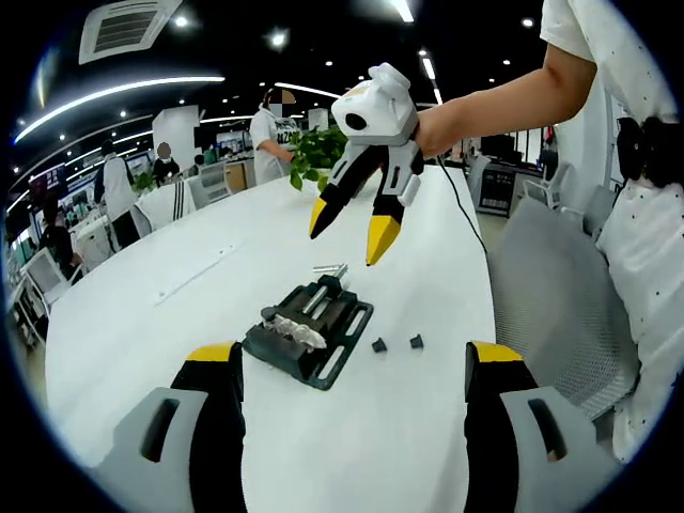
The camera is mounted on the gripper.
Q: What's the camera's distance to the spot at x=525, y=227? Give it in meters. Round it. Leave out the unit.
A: 0.33
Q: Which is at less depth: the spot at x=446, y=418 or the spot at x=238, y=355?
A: spot at x=238, y=355
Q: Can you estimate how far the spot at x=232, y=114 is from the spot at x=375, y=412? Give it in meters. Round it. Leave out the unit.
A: 6.97
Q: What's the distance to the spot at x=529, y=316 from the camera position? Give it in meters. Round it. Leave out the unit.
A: 0.23
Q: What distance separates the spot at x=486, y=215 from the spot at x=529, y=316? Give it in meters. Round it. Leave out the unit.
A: 2.96
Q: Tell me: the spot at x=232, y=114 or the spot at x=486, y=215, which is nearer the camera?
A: spot at x=486, y=215
